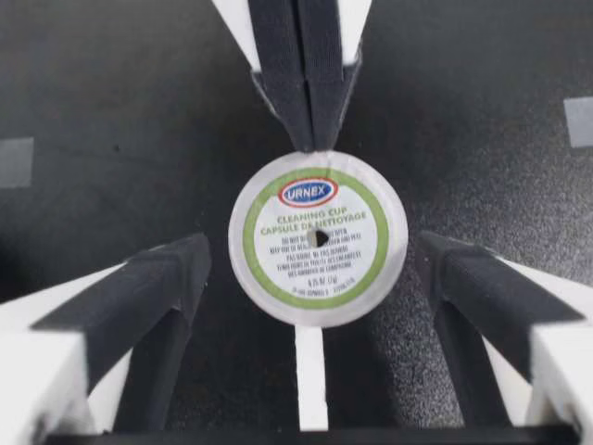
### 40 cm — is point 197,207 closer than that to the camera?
Yes

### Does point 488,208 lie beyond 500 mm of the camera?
No

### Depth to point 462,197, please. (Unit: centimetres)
Approximately 20.7 cm.

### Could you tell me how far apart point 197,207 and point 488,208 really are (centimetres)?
roughly 10.2 cm

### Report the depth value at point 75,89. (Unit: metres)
Roughly 0.221 m from the viewpoint.

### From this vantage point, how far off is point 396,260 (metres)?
Its depth is about 0.162 m.

